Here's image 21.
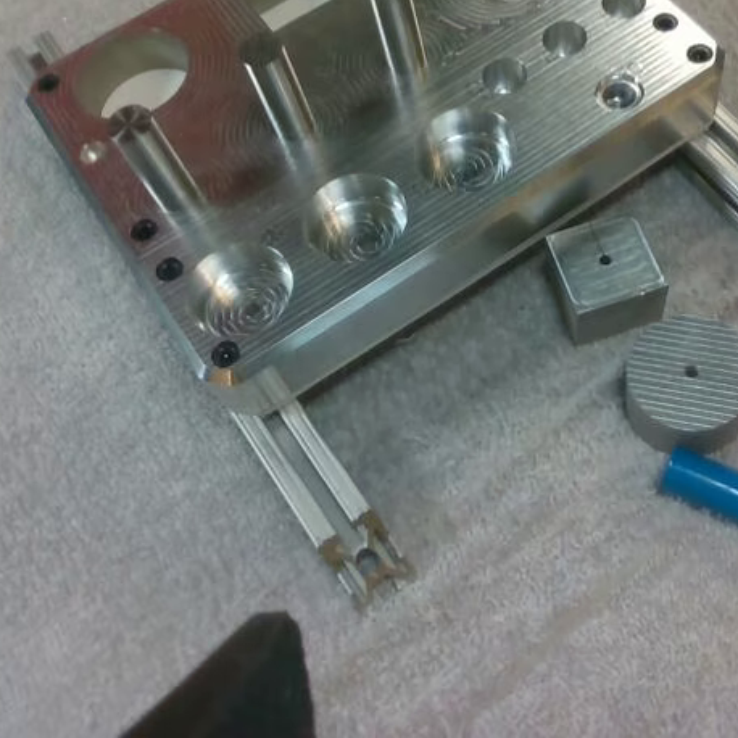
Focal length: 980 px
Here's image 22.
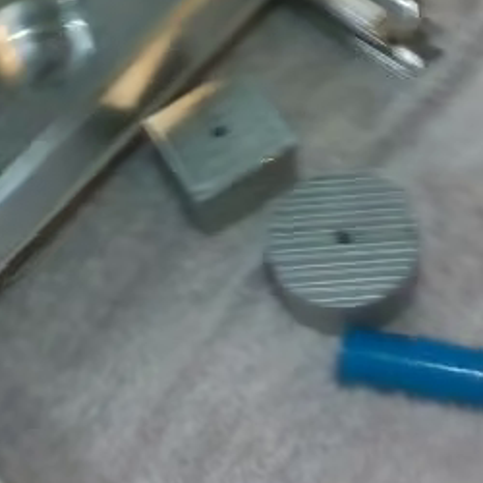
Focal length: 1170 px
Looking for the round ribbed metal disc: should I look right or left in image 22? right
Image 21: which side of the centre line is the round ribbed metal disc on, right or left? right
